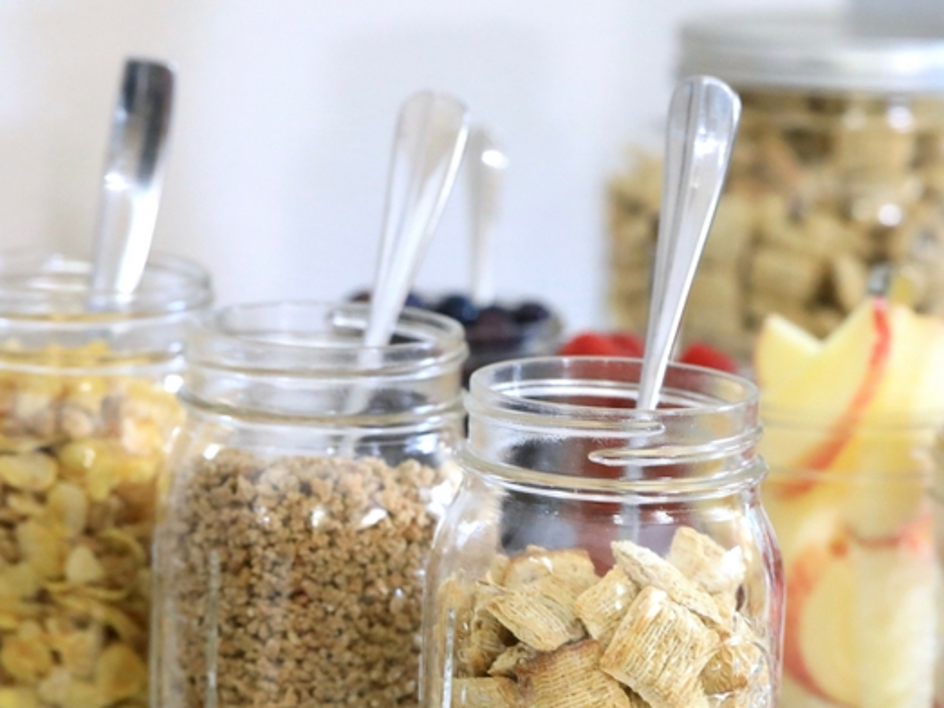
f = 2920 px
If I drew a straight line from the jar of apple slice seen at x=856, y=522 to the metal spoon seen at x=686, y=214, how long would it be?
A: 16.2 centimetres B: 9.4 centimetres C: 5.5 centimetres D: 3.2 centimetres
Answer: A
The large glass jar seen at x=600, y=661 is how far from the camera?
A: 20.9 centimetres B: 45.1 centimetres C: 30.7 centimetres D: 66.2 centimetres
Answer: D
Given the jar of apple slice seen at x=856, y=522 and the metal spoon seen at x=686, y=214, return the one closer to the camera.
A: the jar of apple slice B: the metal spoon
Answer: B
